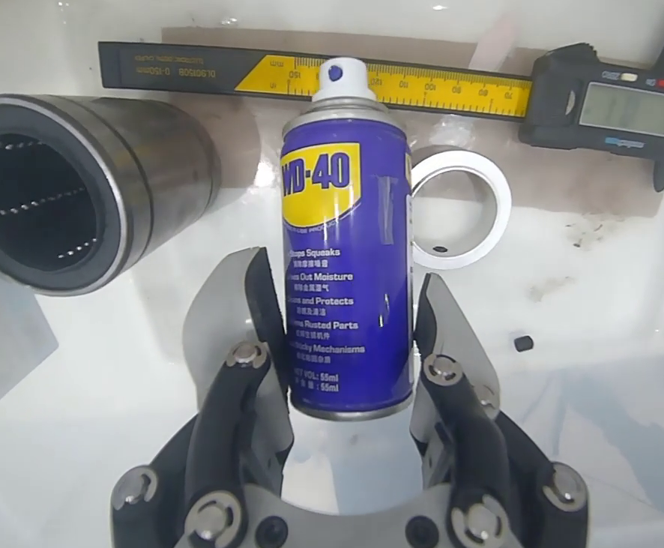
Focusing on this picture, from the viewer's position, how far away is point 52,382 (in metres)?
0.20

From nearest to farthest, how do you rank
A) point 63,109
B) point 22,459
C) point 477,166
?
point 63,109, point 477,166, point 22,459

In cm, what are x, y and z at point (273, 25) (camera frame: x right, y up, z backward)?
(-2.1, 9.1, -13.1)

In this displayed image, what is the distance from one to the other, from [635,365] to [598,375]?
25 millimetres

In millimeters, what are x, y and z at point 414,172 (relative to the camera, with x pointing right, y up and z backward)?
(33, 41, -144)

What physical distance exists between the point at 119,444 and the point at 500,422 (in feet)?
0.74

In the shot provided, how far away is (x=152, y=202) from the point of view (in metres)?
0.10

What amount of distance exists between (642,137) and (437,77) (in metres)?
0.08

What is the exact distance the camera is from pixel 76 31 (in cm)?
13.3

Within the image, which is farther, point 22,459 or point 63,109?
point 22,459

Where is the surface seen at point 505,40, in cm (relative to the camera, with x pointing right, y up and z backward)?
(6.5, 8.8, -13.0)

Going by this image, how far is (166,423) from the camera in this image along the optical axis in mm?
208

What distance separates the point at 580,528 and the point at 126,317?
0.639ft

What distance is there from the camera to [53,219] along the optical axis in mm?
102

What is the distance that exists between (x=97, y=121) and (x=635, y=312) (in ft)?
0.78

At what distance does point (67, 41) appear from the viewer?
13.5cm

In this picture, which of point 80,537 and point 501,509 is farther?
point 80,537

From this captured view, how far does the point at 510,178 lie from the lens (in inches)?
5.91

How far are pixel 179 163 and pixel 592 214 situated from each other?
0.17m

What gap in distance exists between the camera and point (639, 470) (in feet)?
0.41

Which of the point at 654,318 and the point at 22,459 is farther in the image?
the point at 22,459

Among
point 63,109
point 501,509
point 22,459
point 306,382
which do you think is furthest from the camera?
point 22,459

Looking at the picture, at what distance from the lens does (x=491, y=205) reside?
0.15m
